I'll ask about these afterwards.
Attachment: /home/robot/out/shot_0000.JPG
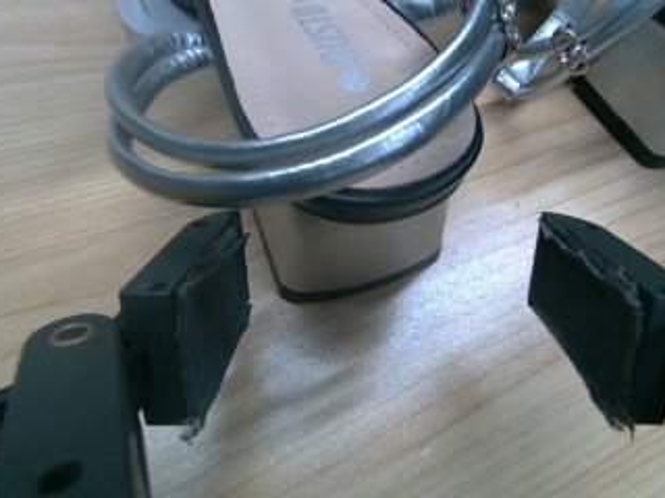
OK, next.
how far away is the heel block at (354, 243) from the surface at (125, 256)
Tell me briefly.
It's about 6.8 cm.
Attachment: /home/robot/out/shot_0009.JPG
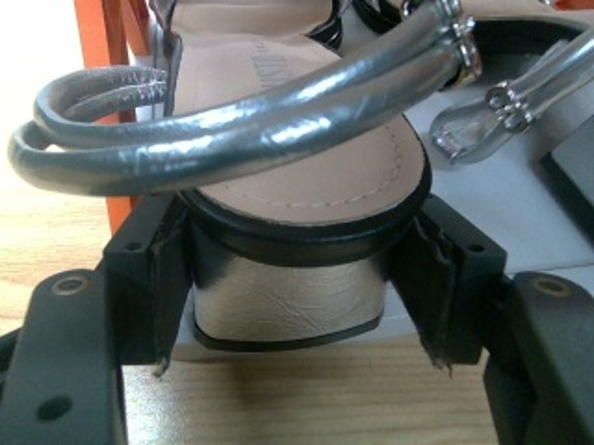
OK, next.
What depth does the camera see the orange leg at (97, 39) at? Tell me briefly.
The camera is 9.5 cm from the orange leg at (97, 39).
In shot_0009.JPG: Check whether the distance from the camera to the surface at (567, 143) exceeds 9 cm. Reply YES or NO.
YES
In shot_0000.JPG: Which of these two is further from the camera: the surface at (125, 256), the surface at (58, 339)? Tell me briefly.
the surface at (125, 256)
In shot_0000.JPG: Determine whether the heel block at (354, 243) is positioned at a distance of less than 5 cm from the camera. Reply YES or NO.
NO
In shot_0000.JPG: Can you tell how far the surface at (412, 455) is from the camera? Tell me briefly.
It's about 10.9 cm away.
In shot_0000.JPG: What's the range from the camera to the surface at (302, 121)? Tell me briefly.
Roughly 9.3 cm from the viewpoint.
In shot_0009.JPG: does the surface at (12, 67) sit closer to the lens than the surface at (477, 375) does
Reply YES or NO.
NO
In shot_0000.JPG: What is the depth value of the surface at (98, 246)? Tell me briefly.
13.3 cm, roughly.
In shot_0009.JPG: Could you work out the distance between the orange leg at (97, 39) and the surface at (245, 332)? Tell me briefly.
About 7.9 cm apart.
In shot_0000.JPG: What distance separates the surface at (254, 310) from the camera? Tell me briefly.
That's 12.6 cm.
